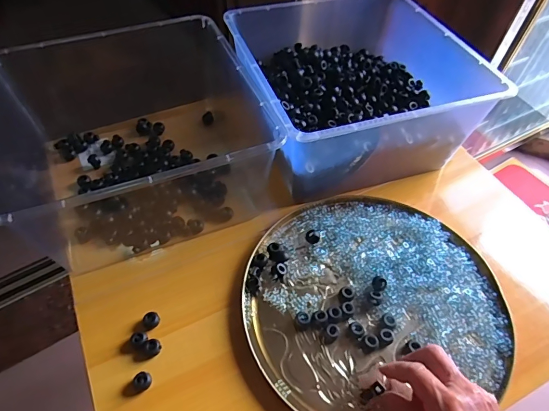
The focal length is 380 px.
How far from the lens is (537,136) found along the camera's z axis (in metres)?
1.35

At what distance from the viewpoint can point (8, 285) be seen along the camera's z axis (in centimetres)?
95.4

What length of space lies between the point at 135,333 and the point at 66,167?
29.4cm

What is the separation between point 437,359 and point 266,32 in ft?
1.69

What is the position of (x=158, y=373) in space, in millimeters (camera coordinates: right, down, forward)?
(-119, 173, 383)

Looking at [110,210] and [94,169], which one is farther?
[94,169]

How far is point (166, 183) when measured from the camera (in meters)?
0.52

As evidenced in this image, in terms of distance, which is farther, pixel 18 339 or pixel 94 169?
pixel 18 339

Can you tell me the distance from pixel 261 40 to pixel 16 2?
1.61 metres

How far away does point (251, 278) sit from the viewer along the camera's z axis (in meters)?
0.44

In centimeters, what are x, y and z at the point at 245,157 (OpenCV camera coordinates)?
(-4.3, -7.0, 56.9)

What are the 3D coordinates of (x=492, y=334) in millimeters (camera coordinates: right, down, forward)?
(239, 142, 414)

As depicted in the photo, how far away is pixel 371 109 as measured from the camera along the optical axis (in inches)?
22.82

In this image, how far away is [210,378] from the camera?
38.5 cm

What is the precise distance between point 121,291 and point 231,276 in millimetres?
128

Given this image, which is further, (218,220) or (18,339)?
(18,339)

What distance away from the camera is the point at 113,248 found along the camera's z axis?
467 millimetres

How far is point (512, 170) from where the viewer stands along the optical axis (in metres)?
1.34

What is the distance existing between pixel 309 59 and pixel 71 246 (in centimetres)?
42.2

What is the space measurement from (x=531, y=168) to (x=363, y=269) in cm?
117.5

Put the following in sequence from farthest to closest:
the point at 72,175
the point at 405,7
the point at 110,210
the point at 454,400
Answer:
1. the point at 405,7
2. the point at 72,175
3. the point at 110,210
4. the point at 454,400

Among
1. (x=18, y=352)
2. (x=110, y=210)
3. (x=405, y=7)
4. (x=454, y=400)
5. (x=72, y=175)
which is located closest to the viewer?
(x=454, y=400)

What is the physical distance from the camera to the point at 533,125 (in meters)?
1.25
